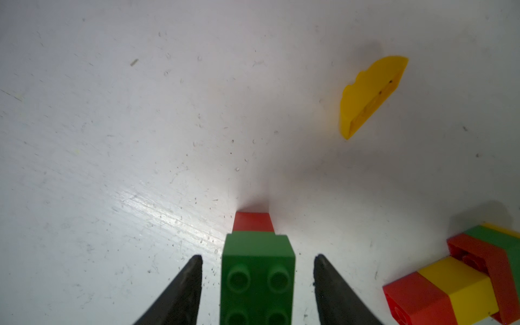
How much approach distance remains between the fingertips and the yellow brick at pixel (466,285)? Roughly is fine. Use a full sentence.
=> For the fingertips to be even with the yellow brick at pixel (466,285), the arm must advance 0.04 m.
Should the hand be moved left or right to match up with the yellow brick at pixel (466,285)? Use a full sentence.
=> Relative to my fingers, the yellow brick at pixel (466,285) is on my right.
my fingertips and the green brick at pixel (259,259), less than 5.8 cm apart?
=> yes
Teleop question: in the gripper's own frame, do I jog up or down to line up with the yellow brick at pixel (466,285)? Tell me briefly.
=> It's down in the gripper's frame.
